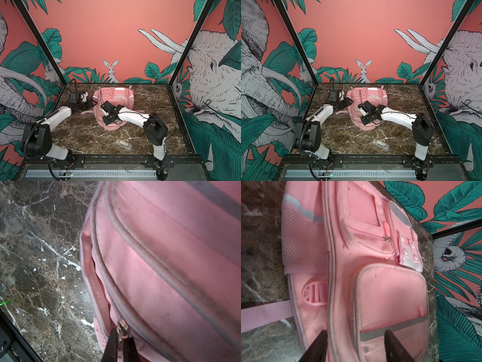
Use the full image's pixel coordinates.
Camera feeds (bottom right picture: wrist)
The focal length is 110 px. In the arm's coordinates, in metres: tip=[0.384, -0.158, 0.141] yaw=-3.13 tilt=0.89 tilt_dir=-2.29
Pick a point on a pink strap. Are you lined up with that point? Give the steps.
Pink strap: at (246, 322)
Where the gripper would land if lowered straight down: (331, 325)
Error right in the picture ≈ -0.078 m
Error up in the picture ≈ -0.001 m
Picture right, in the arm's axes = (cos(yaw), sin(yaw)) = (cos(-3.13), sin(-3.13)) = (-1.000, -0.012)
Picture up, in the arm's axes = (-sin(yaw), cos(yaw)) = (0.012, -1.000)
Move = error right × picture right + error up × picture up = -0.078 × (-1.000, -0.012) + (-0.001) × (0.012, -1.000) = (0.078, 0.002) m
Goal = tip + move = (0.384, -0.158) + (0.078, 0.002) = (0.462, -0.156) m
Distance to move = √(0.078² + 0.002²) = 0.078 m
Lined up (within 0.02 m)? 0.078 ≥ 0.02, so no
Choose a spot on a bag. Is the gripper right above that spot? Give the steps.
Bag: at (370, 236)
Where the gripper would land if lowered straight down: (331, 325)
Error right in the picture ≈ 0.069 m
Error up in the picture ≈ 0.124 m
Picture right, in the arm's axes = (cos(yaw), sin(yaw)) = (cos(-3.13), sin(-3.13)) = (-1.000, -0.012)
Picture up, in the arm's axes = (-sin(yaw), cos(yaw)) = (0.012, -1.000)
Move = error right × picture right + error up × picture up = 0.069 × (-1.000, -0.012) + 0.124 × (0.012, -1.000) = (-0.068, -0.125) m
Goal = tip + move = (0.384, -0.158) + (-0.068, -0.125) = (0.316, -0.283) m
Distance to move = √((-0.068)² + (-0.125)²) = 0.142 m
Lined up (within 0.02 m)? 0.142 ≥ 0.02, so no
